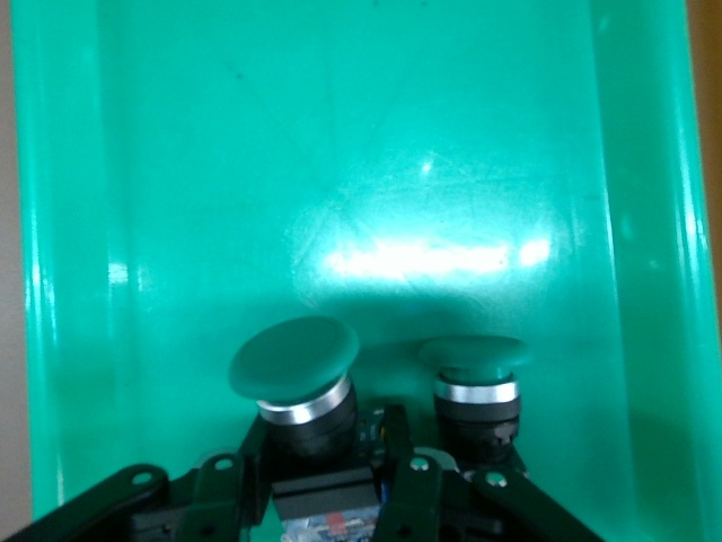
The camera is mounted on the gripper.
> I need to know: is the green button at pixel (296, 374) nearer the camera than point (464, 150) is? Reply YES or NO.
YES.
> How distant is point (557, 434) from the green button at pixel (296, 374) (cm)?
10.8 centimeters.
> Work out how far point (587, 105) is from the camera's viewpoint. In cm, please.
16.9 centimeters.
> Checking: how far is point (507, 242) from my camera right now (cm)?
17.2 centimeters.
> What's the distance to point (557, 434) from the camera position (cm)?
16.7 centimeters.
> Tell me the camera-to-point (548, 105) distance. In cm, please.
17.1 centimeters.
